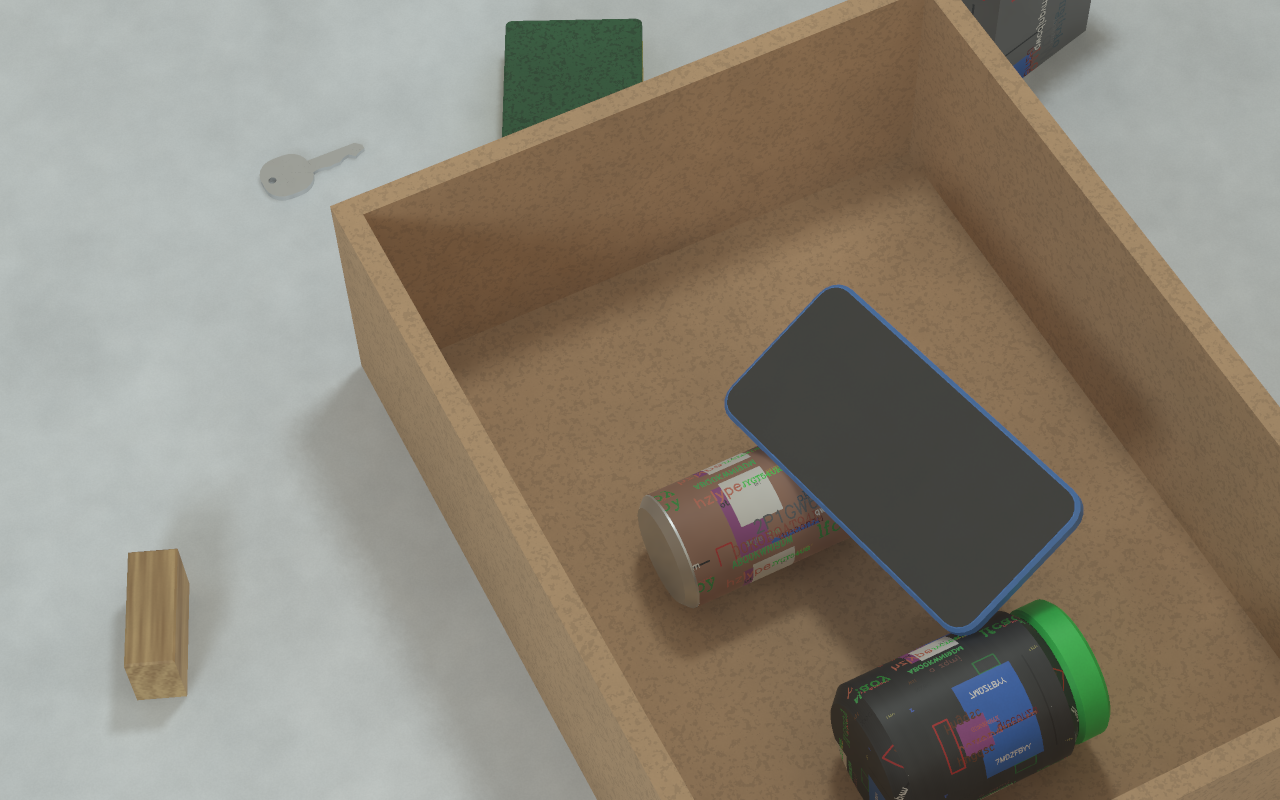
| depth to point (325, 254) | 1238 mm. |
| depth to the key at (301, 171) | 1263 mm. |
| depth to the jar at (972, 709) | 1019 mm. |
